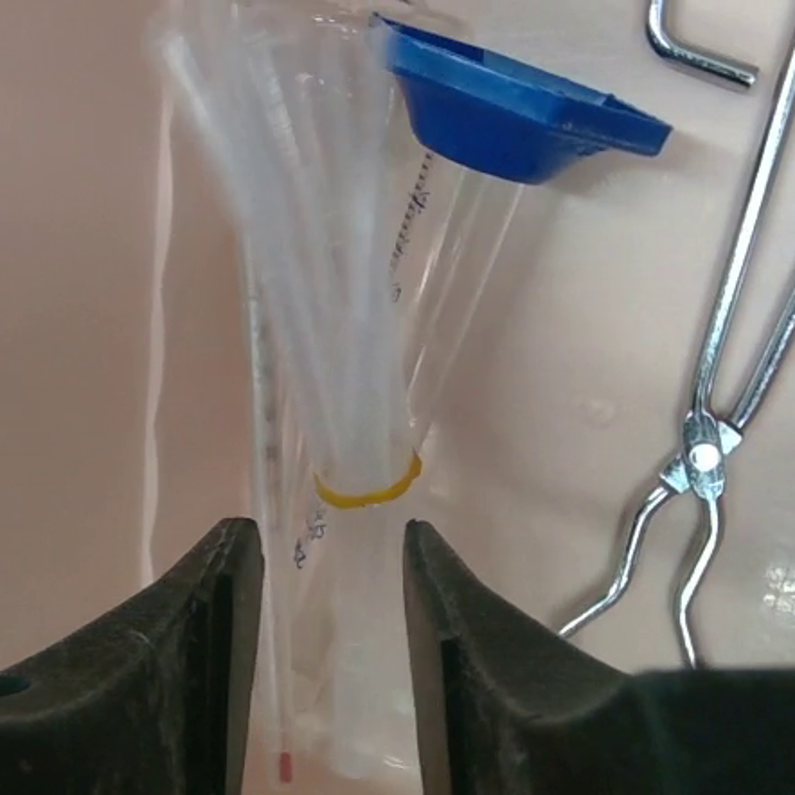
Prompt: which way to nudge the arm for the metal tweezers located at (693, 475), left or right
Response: right

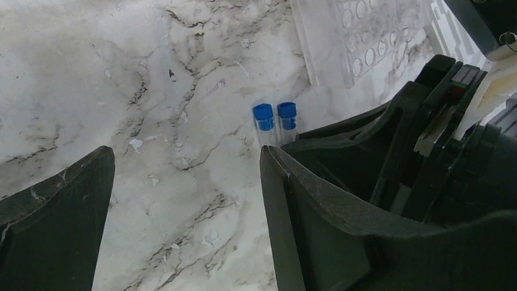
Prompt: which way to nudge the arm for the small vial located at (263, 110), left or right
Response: right

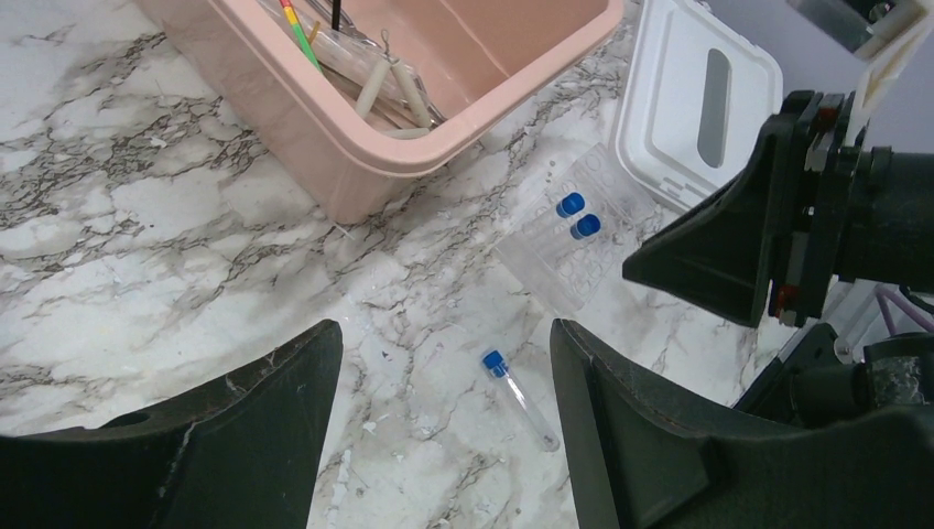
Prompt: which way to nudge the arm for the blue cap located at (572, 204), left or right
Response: right

